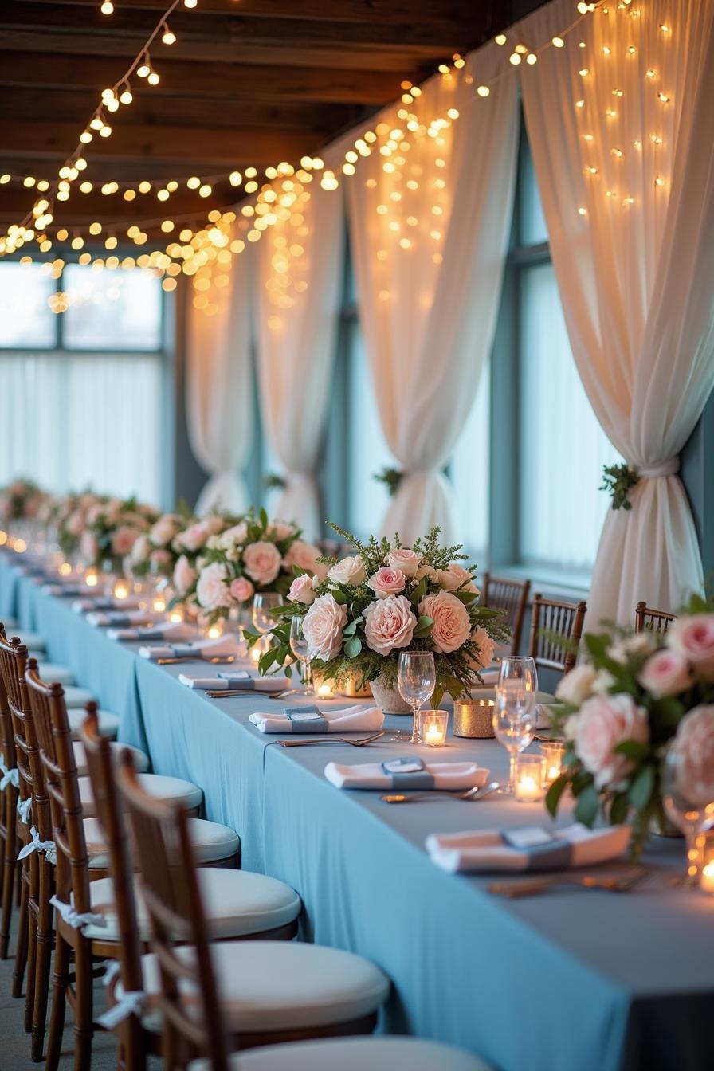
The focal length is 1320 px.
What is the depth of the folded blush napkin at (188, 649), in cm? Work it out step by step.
Edges: (139, 654), (237, 641)
True size ≈ 34.6 cm
Size in the image = √((237 - 139)² + (654 - 641)²) = 99 px
Depth = focal length × true size / size in the image = 1320 × 34.6 / 99 = 461.3 cm
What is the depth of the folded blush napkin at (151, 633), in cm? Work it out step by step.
Edges: (107, 632), (196, 632)
True size ≈ 35.4 cm
Size in the image = 196 - 107 = 89 px
Depth = focal length × true size / size in the image = 1320 × 35.4 / 89 = 525.0 cm
